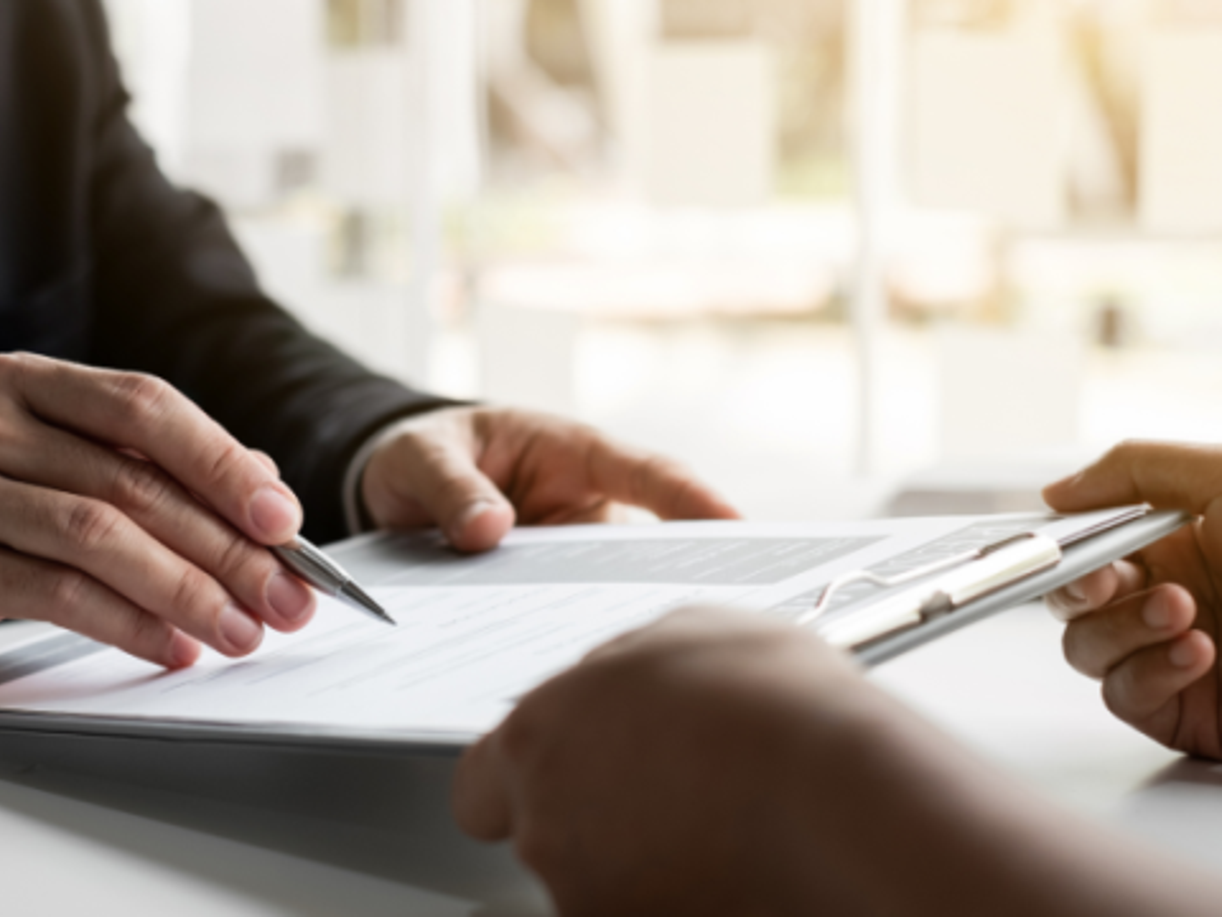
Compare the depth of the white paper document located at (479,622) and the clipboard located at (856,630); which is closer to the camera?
The clipboard.
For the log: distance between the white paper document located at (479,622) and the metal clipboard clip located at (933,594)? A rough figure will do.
12 cm.
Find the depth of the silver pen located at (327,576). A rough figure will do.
53 cm.
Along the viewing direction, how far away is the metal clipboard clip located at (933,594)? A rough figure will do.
45 cm.
